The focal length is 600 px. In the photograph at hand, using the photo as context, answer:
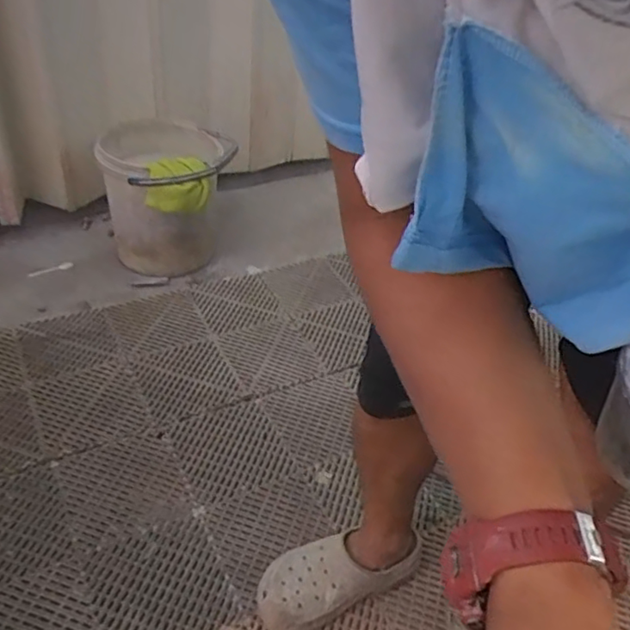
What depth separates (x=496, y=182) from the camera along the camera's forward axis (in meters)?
0.25

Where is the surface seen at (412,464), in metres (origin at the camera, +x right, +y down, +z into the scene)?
(0.130, 0.198, 0.801)

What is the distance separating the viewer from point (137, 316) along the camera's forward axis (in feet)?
4.59

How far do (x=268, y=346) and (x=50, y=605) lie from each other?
2.219ft

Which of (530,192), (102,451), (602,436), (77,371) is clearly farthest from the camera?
(77,371)

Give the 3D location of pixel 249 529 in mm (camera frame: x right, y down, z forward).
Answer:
(-113, 370, 1040)

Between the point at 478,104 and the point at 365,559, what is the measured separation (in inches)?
32.14

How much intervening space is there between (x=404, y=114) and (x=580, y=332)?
0.15 m

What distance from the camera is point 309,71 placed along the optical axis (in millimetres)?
316

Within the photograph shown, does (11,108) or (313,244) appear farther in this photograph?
(313,244)

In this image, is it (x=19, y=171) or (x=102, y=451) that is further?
(x=19, y=171)

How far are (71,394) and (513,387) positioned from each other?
1109 millimetres

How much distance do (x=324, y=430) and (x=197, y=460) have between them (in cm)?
25.7

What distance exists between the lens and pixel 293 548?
99.7 centimetres

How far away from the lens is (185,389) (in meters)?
1.27

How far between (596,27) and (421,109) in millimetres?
76

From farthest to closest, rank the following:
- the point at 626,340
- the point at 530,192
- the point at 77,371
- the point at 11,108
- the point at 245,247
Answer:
the point at 245,247 > the point at 11,108 > the point at 77,371 > the point at 626,340 > the point at 530,192

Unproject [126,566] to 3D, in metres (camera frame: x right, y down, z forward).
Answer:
(-0.300, 0.402, 0.963)

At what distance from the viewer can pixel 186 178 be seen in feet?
4.47

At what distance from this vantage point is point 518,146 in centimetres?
23.6

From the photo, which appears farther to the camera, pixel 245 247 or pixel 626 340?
pixel 245 247

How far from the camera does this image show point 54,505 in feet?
3.36

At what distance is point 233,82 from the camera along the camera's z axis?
161.0 cm
